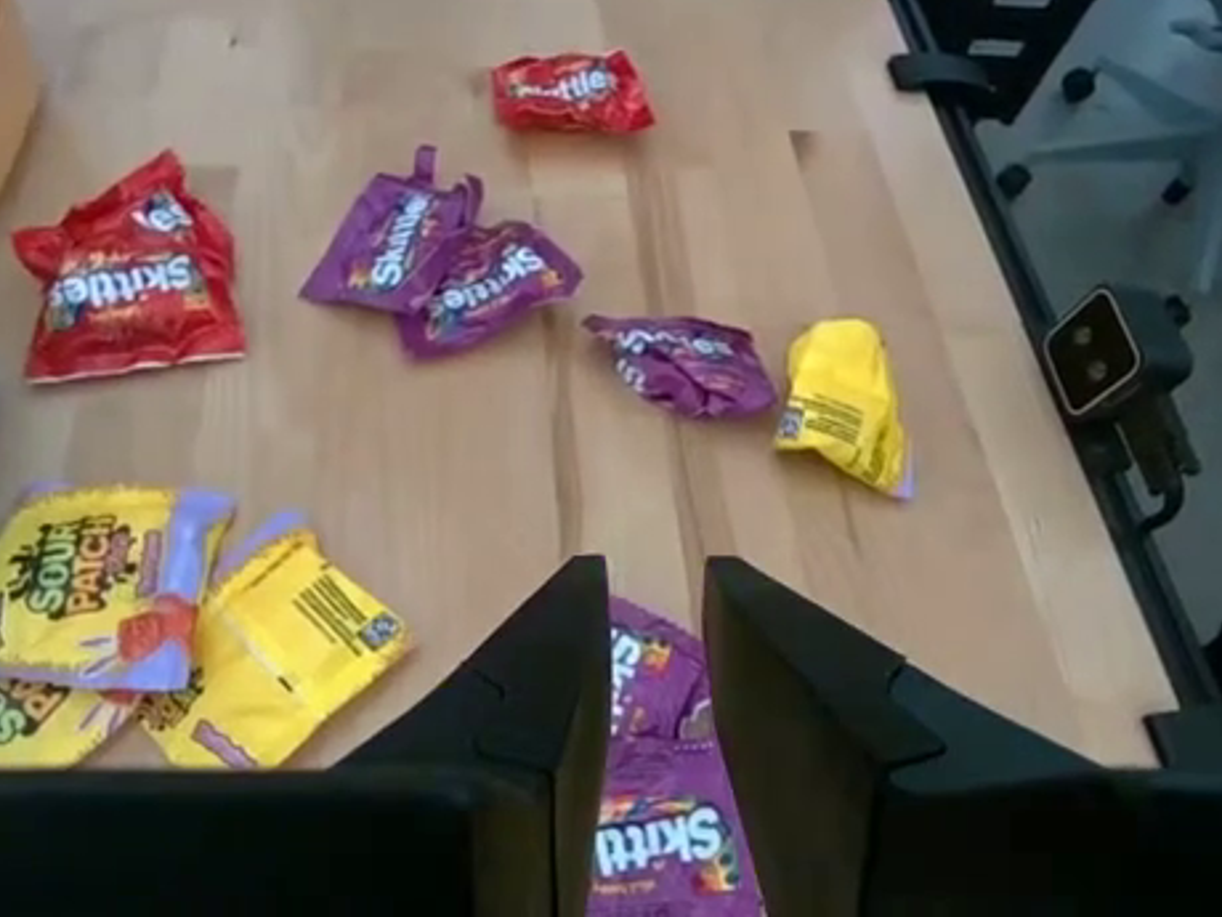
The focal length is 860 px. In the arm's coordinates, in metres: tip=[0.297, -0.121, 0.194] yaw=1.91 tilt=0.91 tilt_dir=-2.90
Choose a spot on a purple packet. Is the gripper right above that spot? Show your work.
Purple packet: pixel (649, 774)
Where the gripper would land: (549, 834)
Error right in the picture ≈ 0.030 m
Error up in the picture ≈ 0.016 m
Picture right, in the arm's axes = (cos(yaw), sin(yaw)) = (cos(1.91), sin(1.91)) = (-0.333, 0.943)
Picture up, in the arm's axes = (-sin(yaw), cos(yaw)) = (-0.943, -0.333)
Move = error right × picture right + error up × picture up = 0.030 × (-0.333, 0.943) + 0.016 × (-0.943, -0.333) = (-0.025, 0.023) m
New position = tip + move = (0.297, -0.121) + (-0.025, 0.023) = (0.272, -0.098) m
Distance to move = √((-0.025)² + 0.023²) = 0.034 m
Lined up (within 0.02 m)? 0.034 ≥ 0.02, so no
